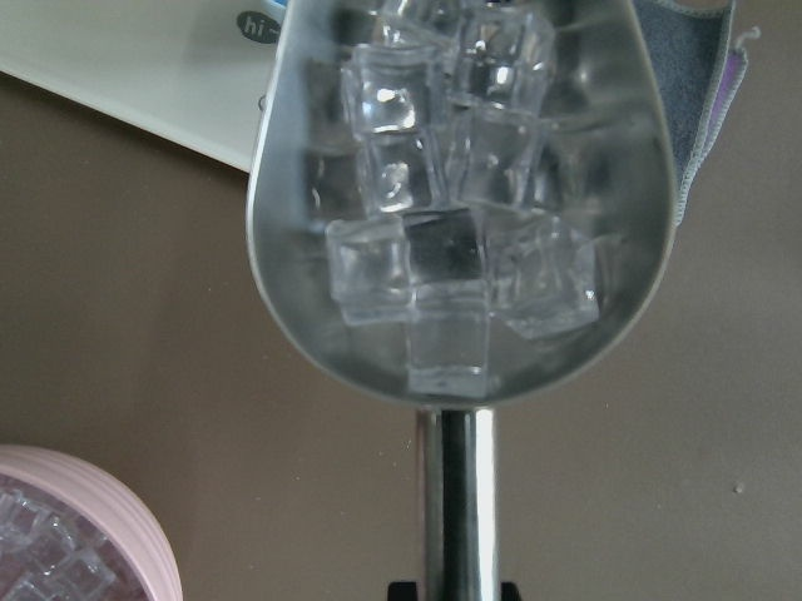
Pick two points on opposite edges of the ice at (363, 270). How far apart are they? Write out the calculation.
Real size ≈ 1.8 cm
Opposite edges: (329, 274), (409, 267)
Size in the image = sqrt((409 - 329)^2 + (274 - 267)^2) = 80 px
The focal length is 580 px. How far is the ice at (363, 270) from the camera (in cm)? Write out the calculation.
Distance = focal length * real size / size in the image = 580 * 1.8 / 80 = 13.1 cm
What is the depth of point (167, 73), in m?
0.33
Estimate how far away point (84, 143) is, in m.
0.33
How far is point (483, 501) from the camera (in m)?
0.11
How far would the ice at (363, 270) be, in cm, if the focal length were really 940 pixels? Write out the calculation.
Distance = focal length * real size / size in the image = 940 * 1.8 / 80 = 21.1 cm
